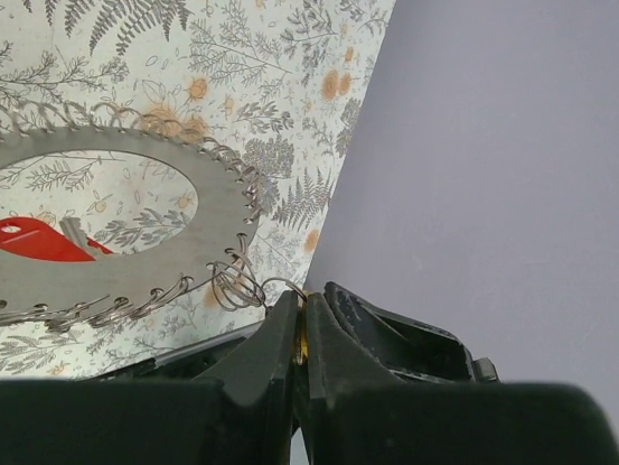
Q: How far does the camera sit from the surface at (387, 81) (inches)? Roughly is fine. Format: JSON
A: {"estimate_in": 28}
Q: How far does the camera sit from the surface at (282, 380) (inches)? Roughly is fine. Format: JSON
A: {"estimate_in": 3}
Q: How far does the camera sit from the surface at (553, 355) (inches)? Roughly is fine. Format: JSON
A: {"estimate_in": 25}
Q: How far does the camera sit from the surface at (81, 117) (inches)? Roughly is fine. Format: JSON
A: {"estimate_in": 12}
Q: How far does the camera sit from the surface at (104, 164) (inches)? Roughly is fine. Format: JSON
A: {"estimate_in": 13}
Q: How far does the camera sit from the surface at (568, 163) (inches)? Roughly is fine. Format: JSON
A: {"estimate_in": 24}
